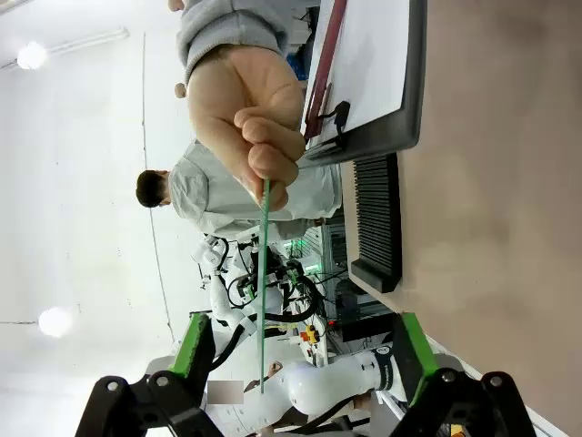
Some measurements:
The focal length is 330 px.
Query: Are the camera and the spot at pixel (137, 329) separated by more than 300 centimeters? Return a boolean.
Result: true
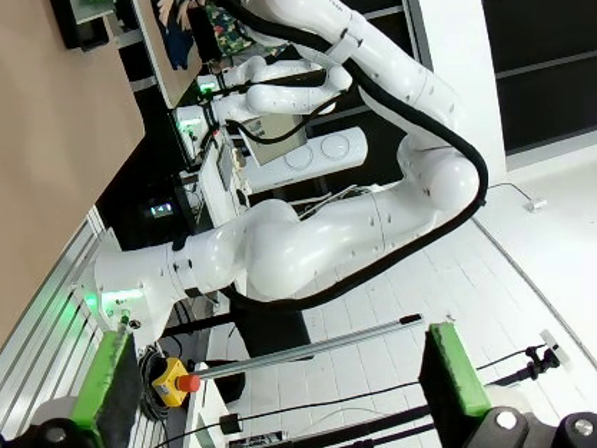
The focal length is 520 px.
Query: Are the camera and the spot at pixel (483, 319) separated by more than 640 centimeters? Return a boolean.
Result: false
